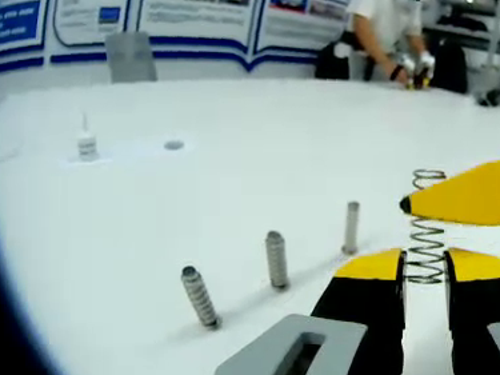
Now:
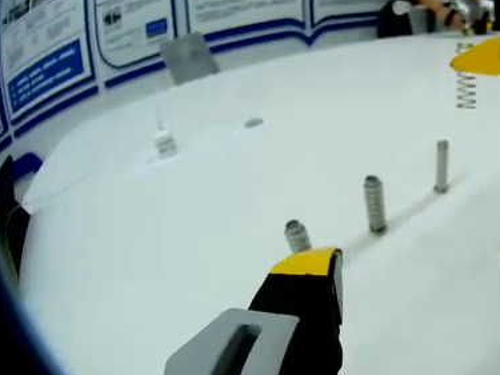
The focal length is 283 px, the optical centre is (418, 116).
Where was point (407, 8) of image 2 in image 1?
[348, 52]
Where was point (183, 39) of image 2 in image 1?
[130, 35]
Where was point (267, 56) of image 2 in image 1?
[205, 74]
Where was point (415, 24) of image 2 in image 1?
[353, 70]
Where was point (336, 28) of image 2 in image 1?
[276, 60]
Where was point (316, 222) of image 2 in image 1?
[213, 270]
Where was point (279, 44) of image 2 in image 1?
[219, 64]
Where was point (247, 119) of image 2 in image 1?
[168, 139]
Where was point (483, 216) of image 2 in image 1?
hidden
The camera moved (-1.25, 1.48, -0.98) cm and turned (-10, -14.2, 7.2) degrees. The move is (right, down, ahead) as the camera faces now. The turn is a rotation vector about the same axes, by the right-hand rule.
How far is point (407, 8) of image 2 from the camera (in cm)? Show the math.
In image 1: (348, 52)
Lens distortion: too large to triangulate
Depth: about 152.3 cm
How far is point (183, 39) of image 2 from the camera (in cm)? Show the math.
In image 1: (130, 35)
Lens distortion: too large to triangulate
Depth: about 102.4 cm
